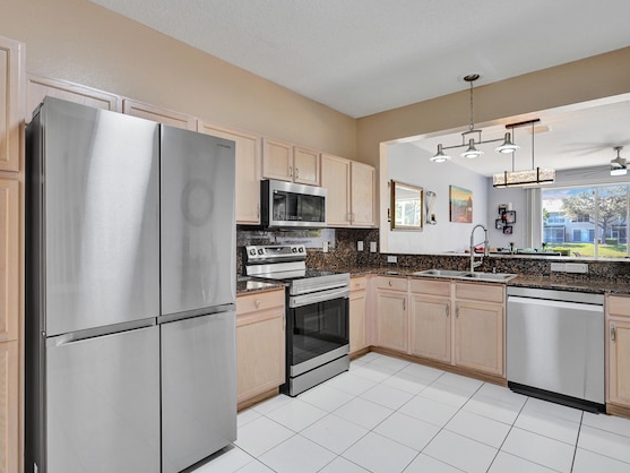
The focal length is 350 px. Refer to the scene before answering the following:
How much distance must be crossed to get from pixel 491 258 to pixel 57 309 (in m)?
3.56

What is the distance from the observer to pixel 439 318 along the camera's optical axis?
10.8 ft

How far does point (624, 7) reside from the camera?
2232mm

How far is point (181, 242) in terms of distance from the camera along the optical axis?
1.82 metres

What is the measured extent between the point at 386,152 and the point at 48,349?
3882mm

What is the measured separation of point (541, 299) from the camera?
2.77 meters

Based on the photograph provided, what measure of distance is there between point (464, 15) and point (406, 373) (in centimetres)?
289

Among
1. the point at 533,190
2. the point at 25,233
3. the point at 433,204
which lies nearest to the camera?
the point at 25,233

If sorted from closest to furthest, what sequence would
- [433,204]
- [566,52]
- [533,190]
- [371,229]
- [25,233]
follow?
[25,233]
[566,52]
[371,229]
[433,204]
[533,190]

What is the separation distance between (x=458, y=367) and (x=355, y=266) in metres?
1.61

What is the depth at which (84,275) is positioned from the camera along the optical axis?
58.8 inches

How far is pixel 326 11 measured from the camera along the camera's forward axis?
2.33m

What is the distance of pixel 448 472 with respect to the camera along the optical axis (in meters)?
1.89

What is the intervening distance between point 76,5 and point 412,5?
209cm

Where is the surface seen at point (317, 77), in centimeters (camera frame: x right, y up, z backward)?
(2, 150, -332)

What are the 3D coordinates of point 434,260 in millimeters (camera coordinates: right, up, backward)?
(1315, -268, -3878)

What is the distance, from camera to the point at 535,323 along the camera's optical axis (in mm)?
2780

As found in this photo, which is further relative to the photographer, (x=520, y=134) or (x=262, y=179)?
(x=520, y=134)

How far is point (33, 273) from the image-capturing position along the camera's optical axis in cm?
153

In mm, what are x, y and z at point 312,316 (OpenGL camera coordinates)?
(-19, -666, -2944)

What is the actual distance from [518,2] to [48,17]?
9.32ft

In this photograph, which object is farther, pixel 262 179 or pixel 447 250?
pixel 447 250

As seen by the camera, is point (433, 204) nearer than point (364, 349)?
No
